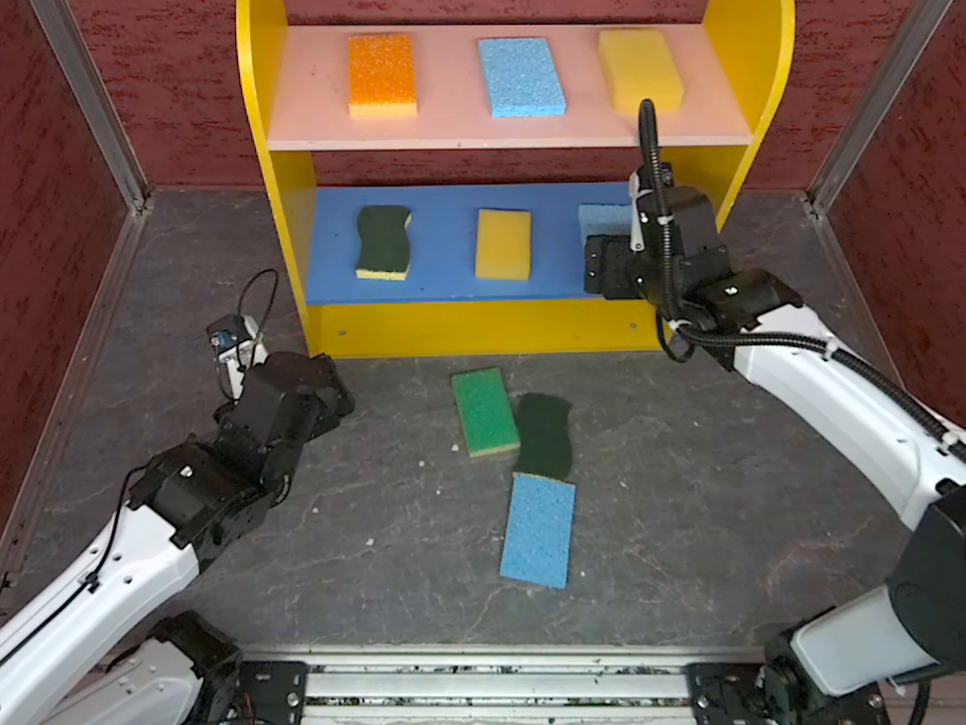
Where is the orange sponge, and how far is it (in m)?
(383, 78), 0.746 m
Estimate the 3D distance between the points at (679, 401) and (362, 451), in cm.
43.9
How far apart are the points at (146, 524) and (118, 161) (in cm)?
83.7
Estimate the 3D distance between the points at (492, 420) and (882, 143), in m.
0.75
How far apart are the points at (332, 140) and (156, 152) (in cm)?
62.8
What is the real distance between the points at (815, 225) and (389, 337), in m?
0.77
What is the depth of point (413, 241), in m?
0.98
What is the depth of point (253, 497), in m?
0.56
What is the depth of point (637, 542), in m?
0.87
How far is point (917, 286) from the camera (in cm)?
103.9
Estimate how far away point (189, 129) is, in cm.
118.5
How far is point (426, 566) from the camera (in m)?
0.86
